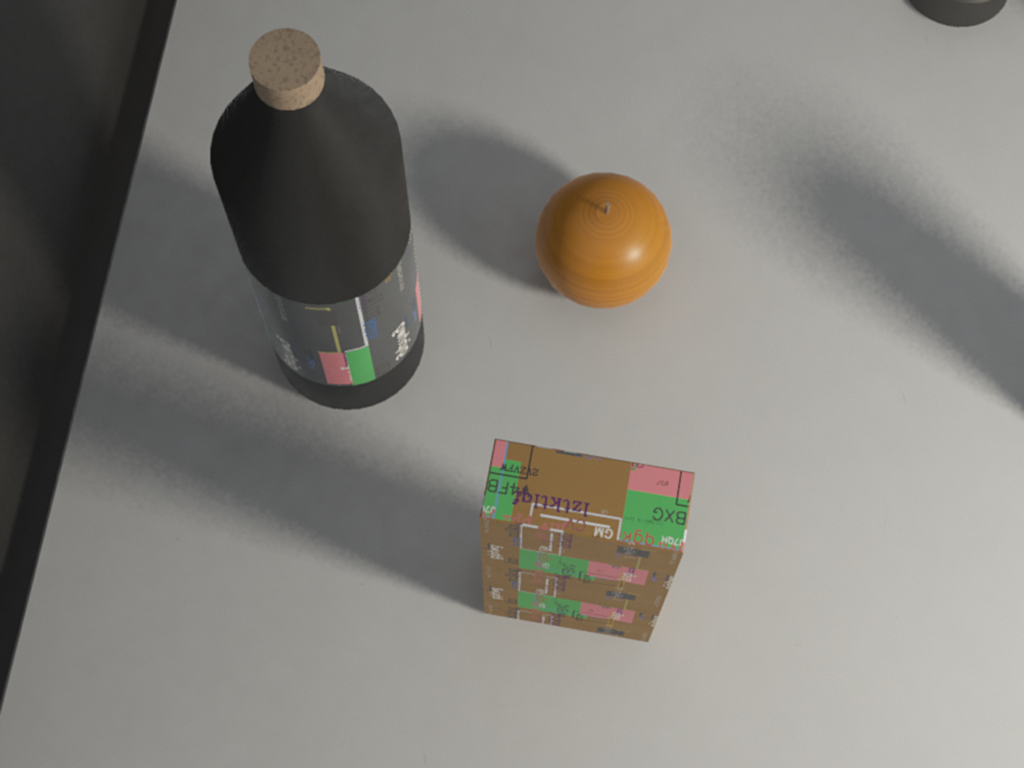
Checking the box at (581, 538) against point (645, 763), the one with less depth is the box at (581, 538).
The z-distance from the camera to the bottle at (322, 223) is 74.5 cm.
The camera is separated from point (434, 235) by 100.5 cm.
